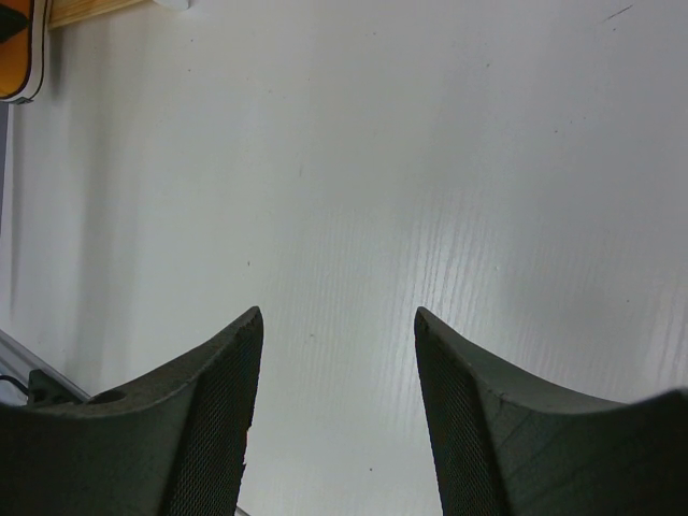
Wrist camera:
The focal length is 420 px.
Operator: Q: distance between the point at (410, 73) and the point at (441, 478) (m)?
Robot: Approx. 0.231 m.
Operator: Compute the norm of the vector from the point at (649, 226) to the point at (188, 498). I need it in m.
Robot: Approx. 0.217 m.
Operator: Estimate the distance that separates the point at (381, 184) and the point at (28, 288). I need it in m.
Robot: Approx. 0.568 m.
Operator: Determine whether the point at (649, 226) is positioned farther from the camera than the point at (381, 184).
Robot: No.
